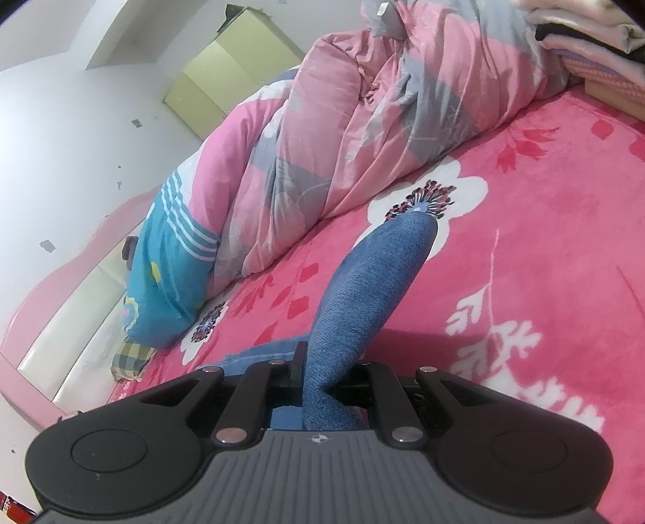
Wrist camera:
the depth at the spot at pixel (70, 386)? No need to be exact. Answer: Approximately 31 in
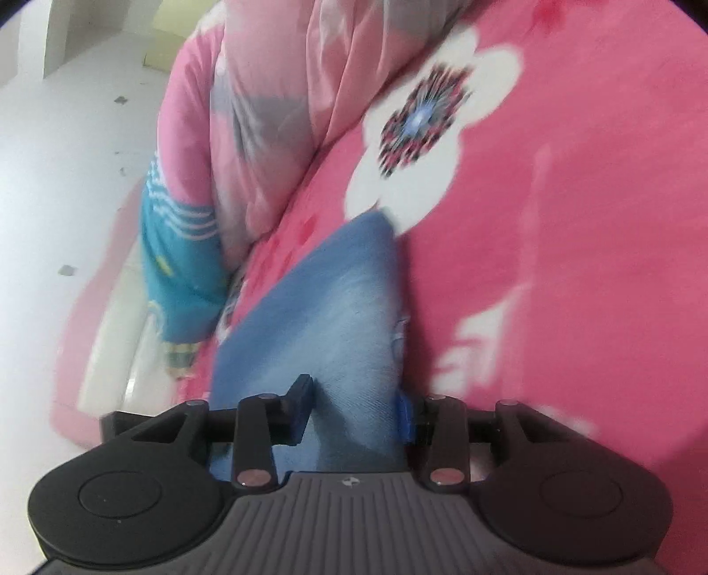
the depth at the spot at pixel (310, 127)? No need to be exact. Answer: Approximately 17 in
